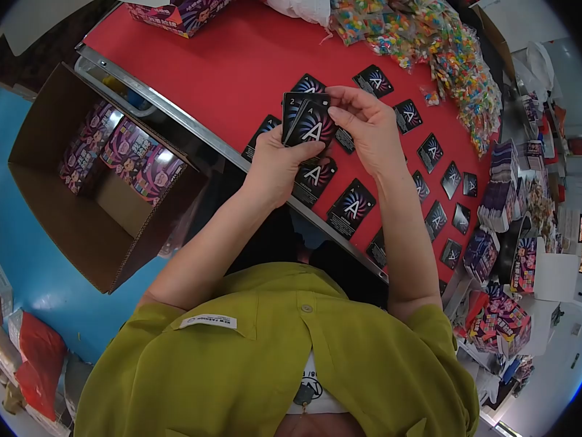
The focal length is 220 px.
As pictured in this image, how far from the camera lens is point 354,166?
1.204 ft

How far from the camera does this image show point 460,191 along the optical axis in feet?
1.478

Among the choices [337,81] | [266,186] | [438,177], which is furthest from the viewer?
[438,177]

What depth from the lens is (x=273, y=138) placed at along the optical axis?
0.832 feet

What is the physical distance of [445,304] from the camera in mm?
469

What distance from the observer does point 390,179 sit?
247 mm

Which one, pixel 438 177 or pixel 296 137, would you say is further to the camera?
pixel 438 177

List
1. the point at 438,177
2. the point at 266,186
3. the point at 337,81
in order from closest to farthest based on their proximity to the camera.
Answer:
the point at 266,186
the point at 337,81
the point at 438,177

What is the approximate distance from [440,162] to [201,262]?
1.696 ft

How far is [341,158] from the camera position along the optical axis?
361 mm

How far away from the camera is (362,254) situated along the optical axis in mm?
386

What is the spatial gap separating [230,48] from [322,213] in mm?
340

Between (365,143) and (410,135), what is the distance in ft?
0.797

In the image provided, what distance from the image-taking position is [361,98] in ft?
0.752

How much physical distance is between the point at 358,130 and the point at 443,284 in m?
0.472

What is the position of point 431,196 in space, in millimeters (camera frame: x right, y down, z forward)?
(308, -48, 420)

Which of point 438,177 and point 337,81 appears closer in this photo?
point 337,81

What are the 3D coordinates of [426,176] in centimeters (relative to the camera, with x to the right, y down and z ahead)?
(29.3, -8.9, 41.4)

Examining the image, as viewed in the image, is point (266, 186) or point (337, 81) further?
point (337, 81)

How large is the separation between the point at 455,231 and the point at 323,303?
1.421 feet

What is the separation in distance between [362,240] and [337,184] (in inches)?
4.33

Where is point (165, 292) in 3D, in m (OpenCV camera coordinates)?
(-0.162, 0.096, 0.246)

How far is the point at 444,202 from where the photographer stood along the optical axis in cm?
43.6
